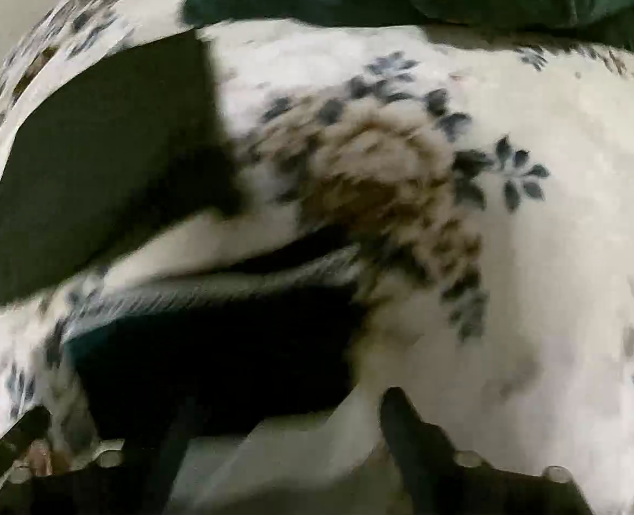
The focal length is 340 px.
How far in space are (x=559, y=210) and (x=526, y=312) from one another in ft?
0.248

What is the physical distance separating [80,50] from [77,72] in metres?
0.088

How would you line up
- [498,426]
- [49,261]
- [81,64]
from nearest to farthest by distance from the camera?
[498,426] < [49,261] < [81,64]

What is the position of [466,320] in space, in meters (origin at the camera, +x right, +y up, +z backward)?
(0.087, -0.034, -0.177)

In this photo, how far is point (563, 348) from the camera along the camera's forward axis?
157 millimetres

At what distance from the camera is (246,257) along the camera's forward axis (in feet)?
0.707

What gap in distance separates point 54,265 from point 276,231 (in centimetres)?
19.3

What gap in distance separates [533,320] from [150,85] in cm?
34.0

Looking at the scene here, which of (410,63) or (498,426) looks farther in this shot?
(410,63)

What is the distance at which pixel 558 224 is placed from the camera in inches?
6.97

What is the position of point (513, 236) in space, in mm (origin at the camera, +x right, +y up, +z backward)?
(122, 17, -182)

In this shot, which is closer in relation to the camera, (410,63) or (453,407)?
(453,407)

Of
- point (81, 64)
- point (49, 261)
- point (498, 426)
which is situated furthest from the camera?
point (81, 64)

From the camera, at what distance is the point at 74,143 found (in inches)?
9.24

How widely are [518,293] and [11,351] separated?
0.470m

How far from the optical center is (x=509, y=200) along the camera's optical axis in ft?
0.618

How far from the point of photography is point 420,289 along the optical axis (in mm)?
189

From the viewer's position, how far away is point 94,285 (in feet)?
0.778

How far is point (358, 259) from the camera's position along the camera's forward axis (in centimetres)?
20.2

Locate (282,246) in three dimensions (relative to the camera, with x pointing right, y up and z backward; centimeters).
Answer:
(-2.2, 0.7, -21.3)

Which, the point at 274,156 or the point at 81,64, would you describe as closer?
the point at 274,156

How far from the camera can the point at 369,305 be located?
19.3 cm

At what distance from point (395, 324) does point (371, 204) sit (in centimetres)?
7.6
